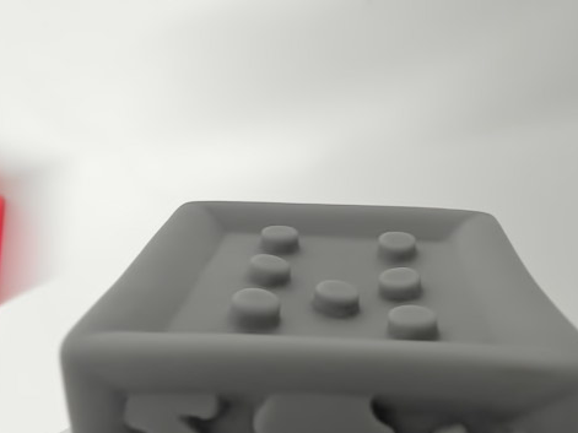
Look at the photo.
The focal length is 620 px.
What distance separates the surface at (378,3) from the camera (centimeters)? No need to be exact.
24 cm
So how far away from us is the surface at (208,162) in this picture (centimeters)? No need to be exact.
27 cm
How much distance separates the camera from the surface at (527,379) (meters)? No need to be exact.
0.07 m
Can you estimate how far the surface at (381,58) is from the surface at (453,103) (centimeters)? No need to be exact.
4 cm
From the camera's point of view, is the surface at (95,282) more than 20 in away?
nope
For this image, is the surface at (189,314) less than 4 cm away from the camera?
nope
